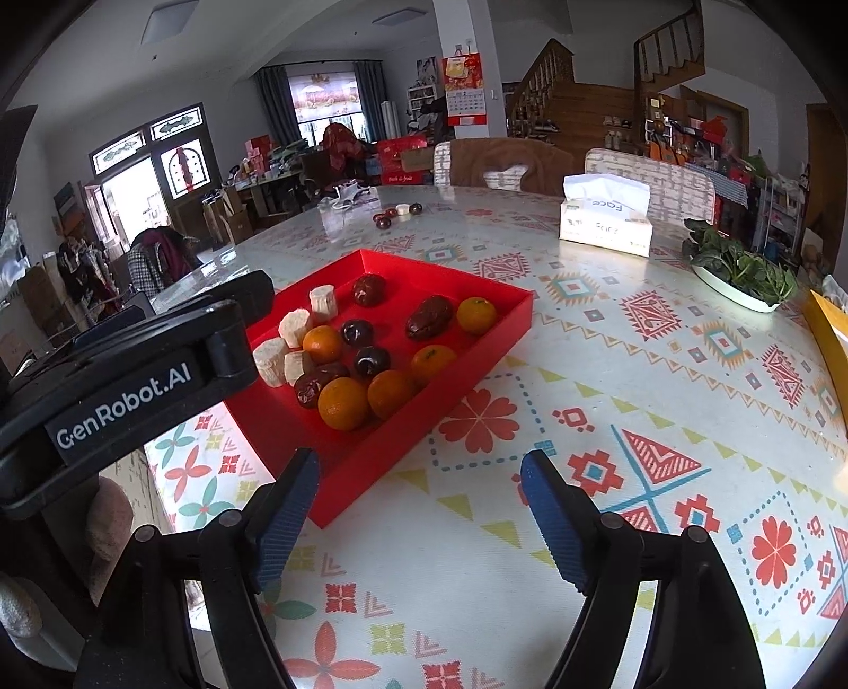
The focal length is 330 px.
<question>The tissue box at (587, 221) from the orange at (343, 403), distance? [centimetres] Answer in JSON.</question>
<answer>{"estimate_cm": 40.3}</answer>
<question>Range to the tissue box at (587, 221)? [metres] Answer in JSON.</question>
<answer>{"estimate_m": 0.378}</answer>
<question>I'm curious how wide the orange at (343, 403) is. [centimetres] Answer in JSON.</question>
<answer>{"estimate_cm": 3.3}</answer>
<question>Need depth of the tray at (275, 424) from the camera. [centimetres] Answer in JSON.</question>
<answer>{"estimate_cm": 22.7}</answer>
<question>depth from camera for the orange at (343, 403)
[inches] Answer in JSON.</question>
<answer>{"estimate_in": 7.9}</answer>
